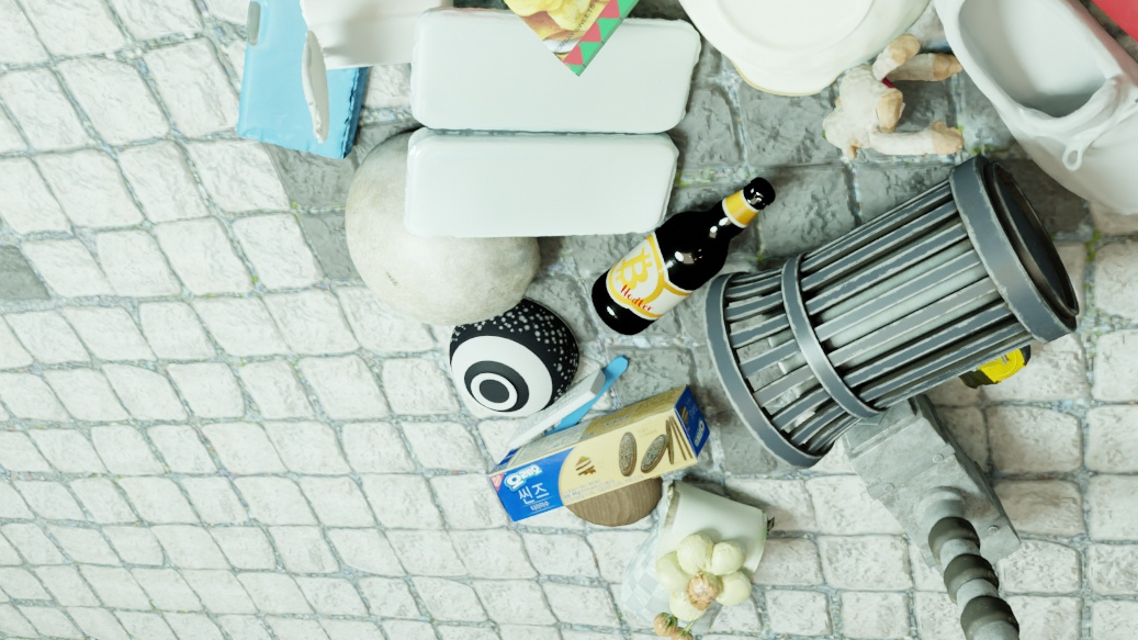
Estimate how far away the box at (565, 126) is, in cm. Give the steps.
Edges: (411, 100), (688, 100)
Physical size: about 20.4 cm
Apparent size = 688 - 411 = 277 px
Focal length: about 1010 px
Depth = focal length * physical size / apparent size = 1010 * 20.4 / 277 = 74.4 cm
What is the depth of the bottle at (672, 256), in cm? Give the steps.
Edges: (601, 320), (772, 184)
Physical size: about 17.5 cm
Apparent size = sqrt((772 - 601)^2 + (320 - 184)^2) = 218 px
Depth = focal length * physical size / apparent size = 1010 * 17.5 / 218 = 81.1 cm
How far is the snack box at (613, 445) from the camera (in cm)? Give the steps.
Edges: (496, 494), (704, 417)
Physical size: about 20.8 cm
Apparent size = sqrt((704 - 496)^2 + (494 - 417)^2) = 222 px
Depth = focal length * physical size / apparent size = 1010 * 20.8 / 222 = 94.6 cm
